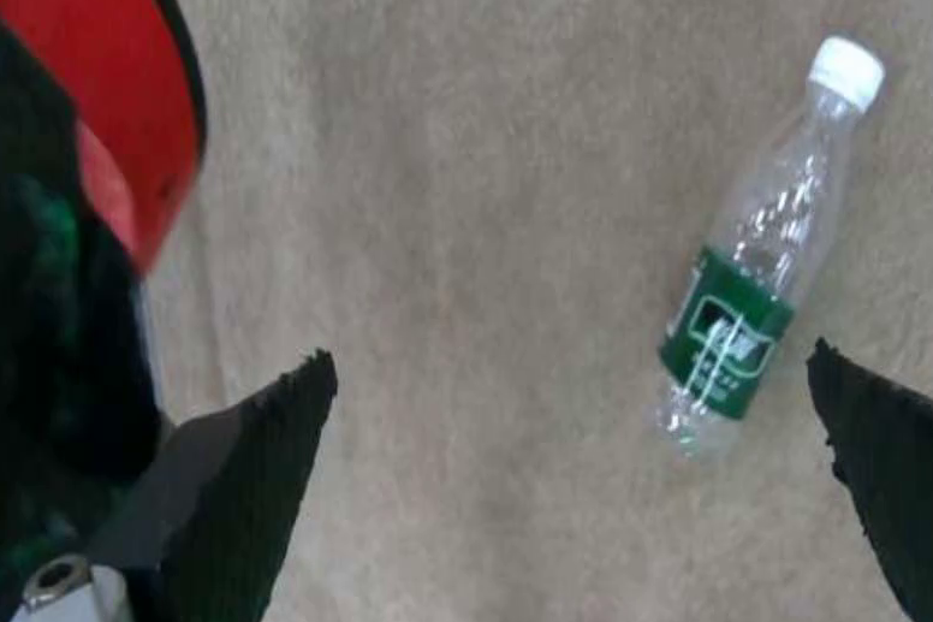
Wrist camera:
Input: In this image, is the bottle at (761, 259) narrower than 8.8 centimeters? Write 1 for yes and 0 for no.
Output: 1
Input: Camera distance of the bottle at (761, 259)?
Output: 31.0 centimeters
